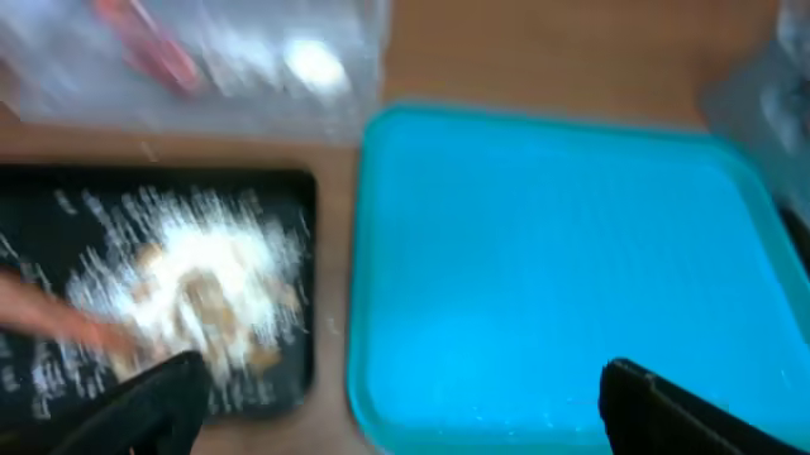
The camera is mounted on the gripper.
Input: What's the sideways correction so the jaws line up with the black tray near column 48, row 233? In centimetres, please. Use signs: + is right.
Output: -26.9
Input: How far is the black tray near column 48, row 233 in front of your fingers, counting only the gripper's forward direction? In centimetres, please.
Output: 20.1
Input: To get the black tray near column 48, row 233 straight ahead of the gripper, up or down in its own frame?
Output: down
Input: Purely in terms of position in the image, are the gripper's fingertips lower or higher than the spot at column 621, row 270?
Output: lower
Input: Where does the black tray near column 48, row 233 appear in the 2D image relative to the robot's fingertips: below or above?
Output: above
